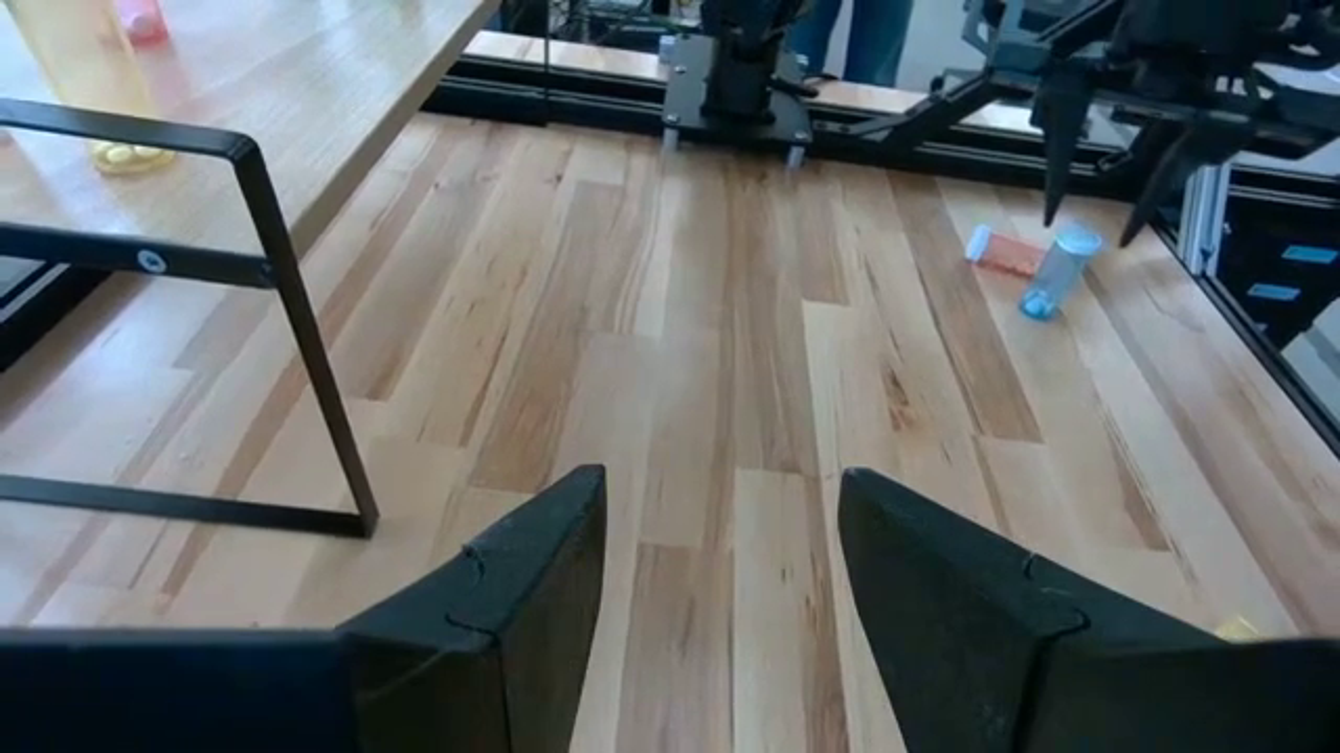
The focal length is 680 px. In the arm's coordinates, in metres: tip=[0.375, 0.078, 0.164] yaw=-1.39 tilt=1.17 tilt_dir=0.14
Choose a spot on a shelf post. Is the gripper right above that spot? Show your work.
Shelf post: pixel (315, 356)
Going straight down, the gripper lands: below the image
Gap right in the image ≈ -0.121 m
Gap up in the image ≈ 0.095 m
Image right, in the arm's axes = (cos(yaw), sin(yaw)) = (cos(-1.39), sin(-1.39)) = (0.180, -0.984)
Image up, in the arm's axes = (-sin(yaw), cos(yaw)) = (0.984, 0.180)
Move = gap right × image right + gap up × image up = -0.121 × (0.180, -0.984) + 0.095 × (0.984, 0.180) = (0.072, 0.136) m
Goal = tip + move = (0.375, 0.078) + (0.072, 0.136) = (0.447, 0.214) m
Length of the move = √(0.072² + 0.136²) = 0.154 m
Lined up (within 0.02 m)? 0.154 ≥ 0.02, so no
